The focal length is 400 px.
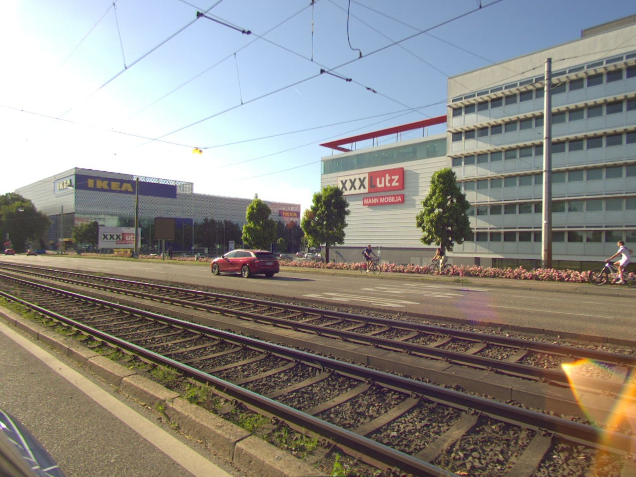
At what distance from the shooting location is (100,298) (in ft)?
43.2

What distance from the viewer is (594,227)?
1686 inches

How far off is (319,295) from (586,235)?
41.7 meters

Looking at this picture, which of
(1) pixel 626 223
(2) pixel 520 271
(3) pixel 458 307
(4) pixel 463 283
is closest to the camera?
(3) pixel 458 307

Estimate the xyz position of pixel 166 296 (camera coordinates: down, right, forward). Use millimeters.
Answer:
(2014, -5358, 14287)

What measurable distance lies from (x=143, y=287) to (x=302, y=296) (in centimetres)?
708

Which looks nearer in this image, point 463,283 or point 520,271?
point 463,283

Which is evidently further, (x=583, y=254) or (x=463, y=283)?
(x=583, y=254)

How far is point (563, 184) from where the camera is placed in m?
45.0

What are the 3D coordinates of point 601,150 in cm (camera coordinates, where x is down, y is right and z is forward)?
(-942, 3111, 4242)

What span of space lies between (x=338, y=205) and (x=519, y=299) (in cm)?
2161

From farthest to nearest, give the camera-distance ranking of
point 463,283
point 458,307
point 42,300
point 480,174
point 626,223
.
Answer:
point 480,174
point 626,223
point 463,283
point 42,300
point 458,307

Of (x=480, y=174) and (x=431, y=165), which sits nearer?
(x=480, y=174)

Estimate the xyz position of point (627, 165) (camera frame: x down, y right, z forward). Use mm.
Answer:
(-7482, 32718, 40786)

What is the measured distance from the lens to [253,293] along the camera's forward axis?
15034mm

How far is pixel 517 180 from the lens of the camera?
4862 centimetres

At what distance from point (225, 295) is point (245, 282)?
5563 millimetres

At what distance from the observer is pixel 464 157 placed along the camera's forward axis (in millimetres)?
53521

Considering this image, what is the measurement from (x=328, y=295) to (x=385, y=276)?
10454 millimetres

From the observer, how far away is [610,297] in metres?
14.3

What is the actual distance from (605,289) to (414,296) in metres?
8.50

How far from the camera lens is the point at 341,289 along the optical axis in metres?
16.3

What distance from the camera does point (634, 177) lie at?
40287 mm
